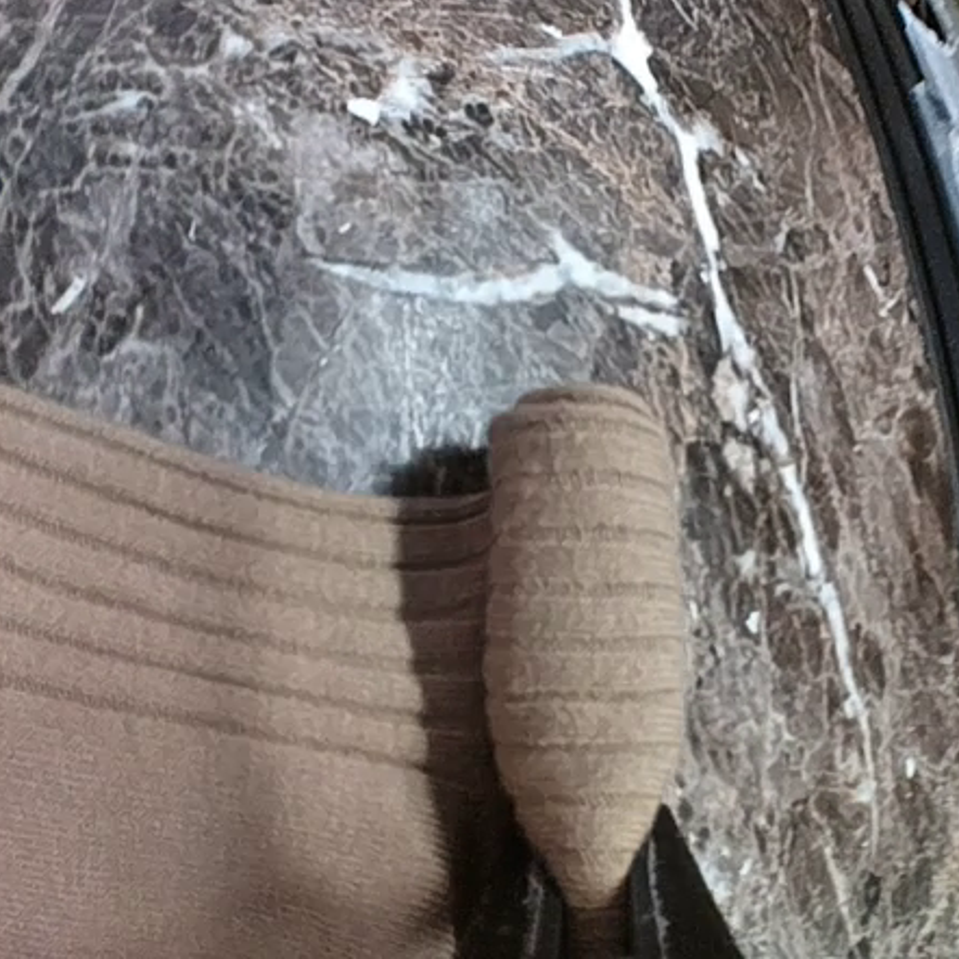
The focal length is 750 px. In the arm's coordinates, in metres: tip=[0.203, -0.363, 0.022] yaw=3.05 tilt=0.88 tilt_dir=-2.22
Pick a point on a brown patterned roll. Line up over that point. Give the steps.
Brown patterned roll: at (584, 617)
Going straight down, the gripper lands at: (596, 835)
Error right in the picture ≈ -0.012 m
Error up in the picture ≈ 0.030 m
Picture right, in the arm's axes = (cos(yaw), sin(yaw)) = (cos(3.05), sin(3.05)) = (-0.996, 0.091)
Picture up, in the arm's axes = (-sin(yaw), cos(yaw)) = (-0.091, -0.996)
Move = error right × picture right + error up × picture up = -0.012 × (-0.996, 0.091) + 0.030 × (-0.091, -0.996) = (0.009, -0.031) m
New position = tip + move = (0.203, -0.363) + (0.009, -0.031) = (0.212, -0.394) m
Length of the move = √(0.009² + (-0.031)²) = 0.032 m
Lined up before moving (within 0.02 m)? 0.032 ≥ 0.02, so no
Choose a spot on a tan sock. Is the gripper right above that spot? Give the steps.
Tan sock: at (194, 697)
Going straight down, the gripper lands at: (596, 835)
Error right in the picture ≈ -0.052 m
Error up in the picture ≈ 0.018 m
Picture right, in the arm's axes = (cos(yaw), sin(yaw)) = (cos(3.05), sin(3.05)) = (-0.996, 0.091)
Picture up, in the arm's axes = (-sin(yaw), cos(yaw)) = (-0.091, -0.996)
Move = error right × picture right + error up × picture up = -0.052 × (-0.996, 0.091) + 0.018 × (-0.091, -0.996) = (0.050, -0.023) m
New position = tip + move = (0.203, -0.363) + (0.050, -0.023) = (0.253, -0.386) m
Length of the move = √(0.050² + (-0.023)²) = 0.055 m
Lined up (within 0.02 m)? 0.055 ≥ 0.02, so no
